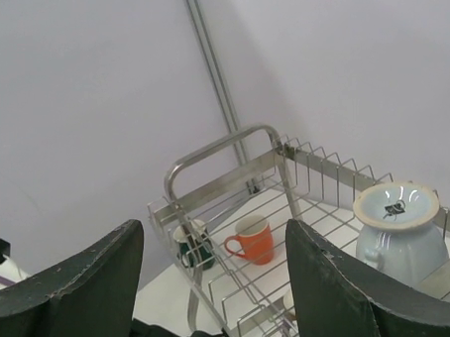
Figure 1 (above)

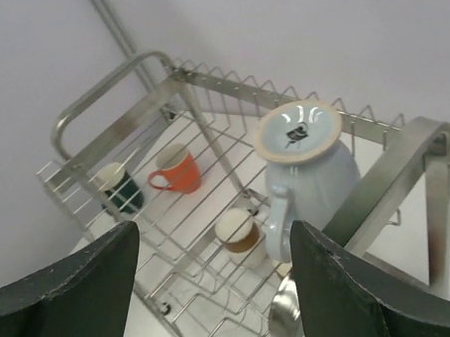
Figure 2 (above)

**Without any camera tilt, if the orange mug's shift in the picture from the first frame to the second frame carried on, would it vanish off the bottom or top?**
top

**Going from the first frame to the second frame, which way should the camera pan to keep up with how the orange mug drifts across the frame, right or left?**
left

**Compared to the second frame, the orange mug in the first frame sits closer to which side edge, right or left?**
right

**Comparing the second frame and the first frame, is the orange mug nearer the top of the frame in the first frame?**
no

